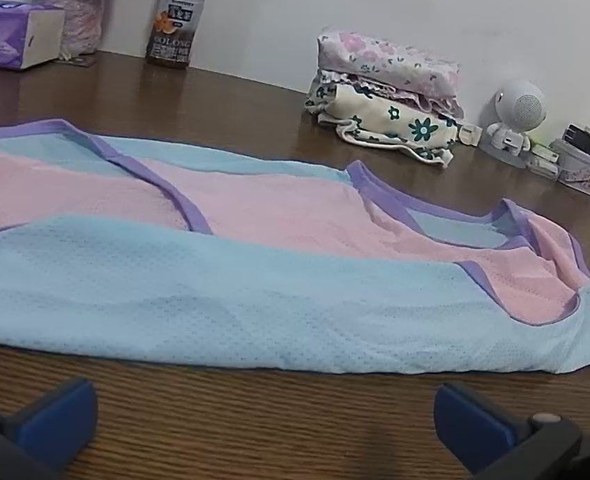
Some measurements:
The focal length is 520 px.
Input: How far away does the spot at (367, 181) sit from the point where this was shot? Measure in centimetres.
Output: Somewhere near 39.7 centimetres.
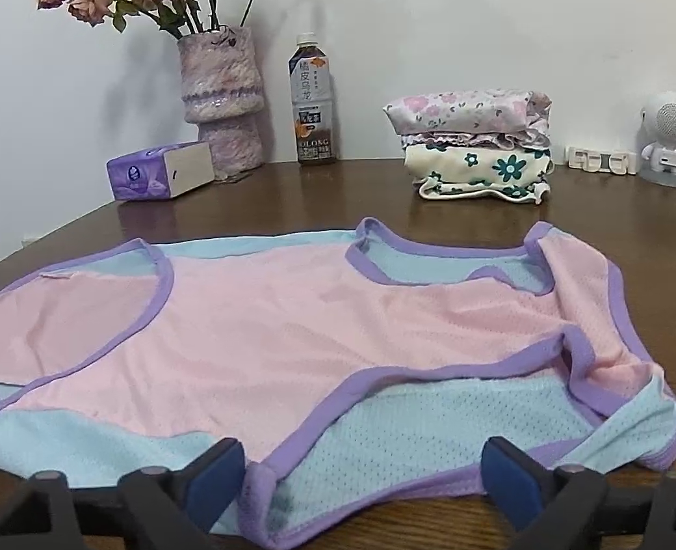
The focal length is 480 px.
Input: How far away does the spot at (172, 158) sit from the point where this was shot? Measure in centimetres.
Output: Somewhere near 63.9 centimetres.
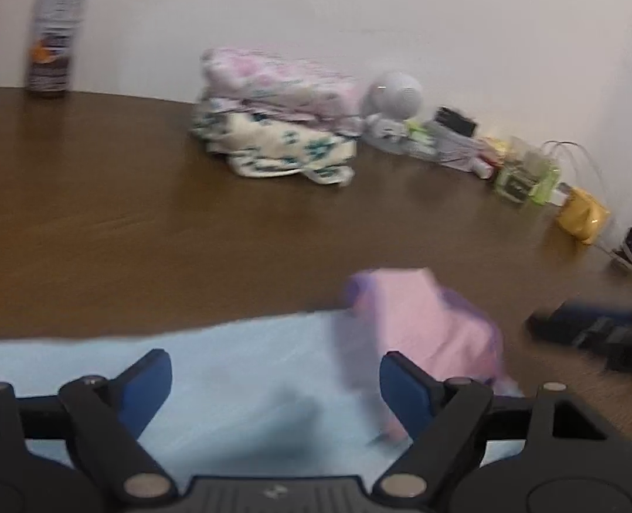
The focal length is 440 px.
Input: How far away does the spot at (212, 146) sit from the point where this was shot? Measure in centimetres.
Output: Somewhere near 43.6 centimetres.
